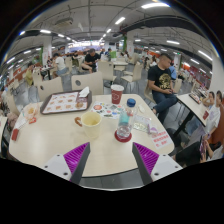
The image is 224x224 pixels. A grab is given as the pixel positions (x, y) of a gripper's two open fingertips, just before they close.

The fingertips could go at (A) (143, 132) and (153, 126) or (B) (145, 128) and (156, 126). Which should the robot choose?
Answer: B

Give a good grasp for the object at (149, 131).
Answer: [[146, 123], [150, 135]]

